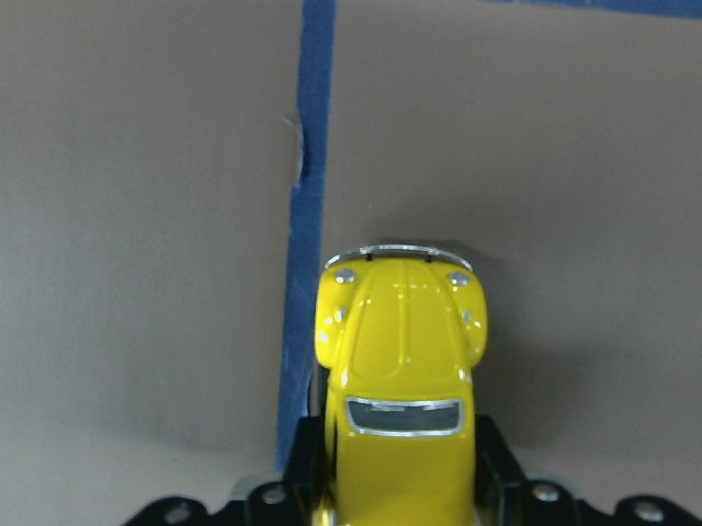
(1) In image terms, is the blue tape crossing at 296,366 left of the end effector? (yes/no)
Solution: yes
